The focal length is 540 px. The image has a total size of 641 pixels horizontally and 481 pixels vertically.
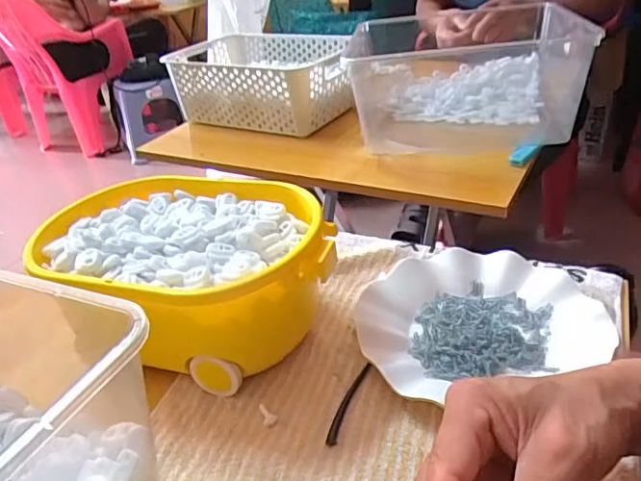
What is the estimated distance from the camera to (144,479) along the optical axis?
29.8 centimetres

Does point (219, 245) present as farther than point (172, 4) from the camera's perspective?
No

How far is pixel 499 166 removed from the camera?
2.309 feet

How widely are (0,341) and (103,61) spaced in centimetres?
200.0

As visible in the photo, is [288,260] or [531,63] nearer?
[288,260]

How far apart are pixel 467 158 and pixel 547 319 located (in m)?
0.34

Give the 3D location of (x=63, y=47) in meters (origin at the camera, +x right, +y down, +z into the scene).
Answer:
(-0.992, -0.744, 2.069)

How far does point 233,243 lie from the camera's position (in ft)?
1.36

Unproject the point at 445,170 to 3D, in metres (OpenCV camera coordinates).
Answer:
(0.165, -0.092, 0.711)

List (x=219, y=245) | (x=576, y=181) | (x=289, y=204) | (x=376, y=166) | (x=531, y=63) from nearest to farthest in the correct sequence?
(x=219, y=245) < (x=289, y=204) < (x=376, y=166) < (x=531, y=63) < (x=576, y=181)

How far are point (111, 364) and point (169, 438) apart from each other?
0.521 feet

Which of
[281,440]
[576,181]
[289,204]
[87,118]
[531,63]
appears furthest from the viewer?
[87,118]

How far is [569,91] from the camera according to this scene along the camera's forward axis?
0.89 metres

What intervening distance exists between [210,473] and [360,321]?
0.15 metres

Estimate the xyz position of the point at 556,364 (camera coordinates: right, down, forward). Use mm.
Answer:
(172, 90, 391)

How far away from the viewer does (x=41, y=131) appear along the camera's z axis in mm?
2415

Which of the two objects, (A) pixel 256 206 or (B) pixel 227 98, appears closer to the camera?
(A) pixel 256 206

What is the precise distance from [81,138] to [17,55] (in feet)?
1.24

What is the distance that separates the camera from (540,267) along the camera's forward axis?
1.533ft

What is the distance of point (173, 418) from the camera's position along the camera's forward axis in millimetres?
390

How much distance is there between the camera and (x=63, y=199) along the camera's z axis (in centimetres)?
222.0

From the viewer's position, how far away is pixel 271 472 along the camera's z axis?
0.35 metres

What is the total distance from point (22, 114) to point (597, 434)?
2846 millimetres
